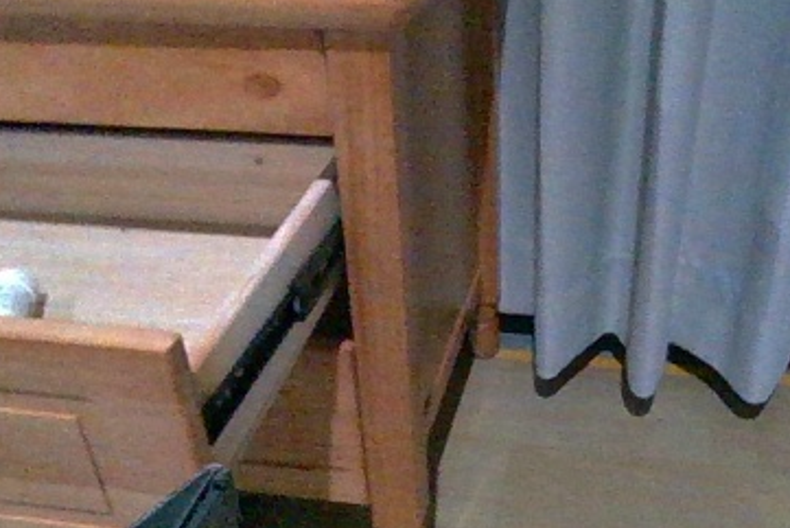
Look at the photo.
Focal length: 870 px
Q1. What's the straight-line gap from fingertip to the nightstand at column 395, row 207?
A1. Approx. 441 mm.

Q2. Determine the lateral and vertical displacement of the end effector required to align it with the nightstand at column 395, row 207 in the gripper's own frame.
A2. Left: 82 mm / down: 144 mm.

